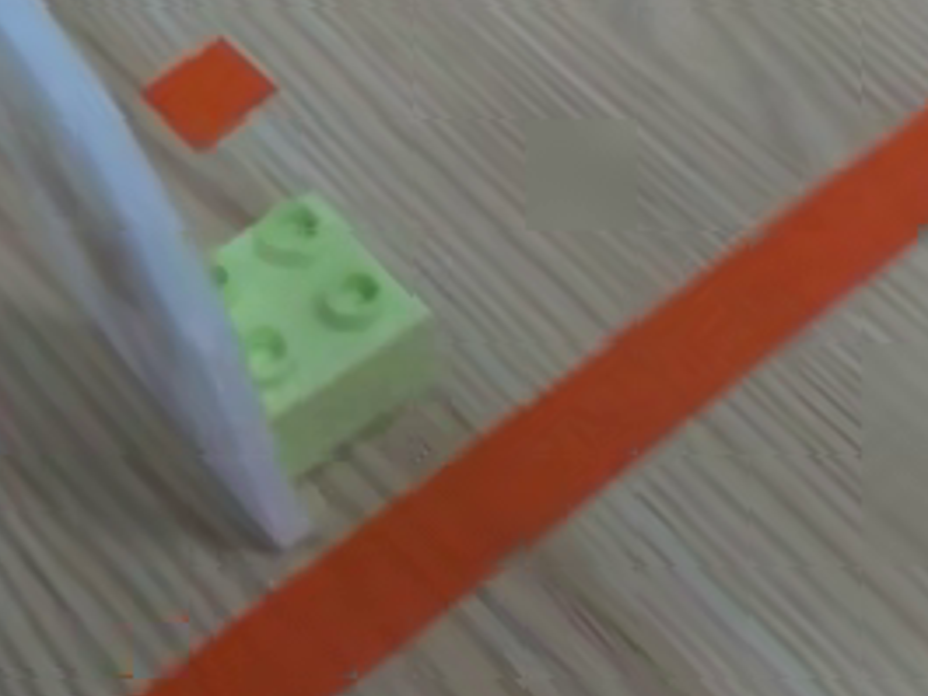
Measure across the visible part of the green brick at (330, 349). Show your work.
Physical span ≈ 3.6 cm
Opposite edges: (249, 228), (377, 420)
Apparent span = sqrt((377 - 249)^2 + (420 - 228)^2) = 231 px
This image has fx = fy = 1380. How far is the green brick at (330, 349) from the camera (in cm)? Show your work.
Distance from the camera = focal length * physical span / apparent span = 1380 * 3.6 / 231 = 21.5 cm
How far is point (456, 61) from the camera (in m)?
0.26
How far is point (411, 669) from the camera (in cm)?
20.1
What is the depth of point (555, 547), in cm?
21.0
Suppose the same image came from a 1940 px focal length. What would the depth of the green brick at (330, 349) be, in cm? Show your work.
Distance from the camera = focal length * physical span / apparent span = 1940 * 3.6 / 231 = 30.2 cm
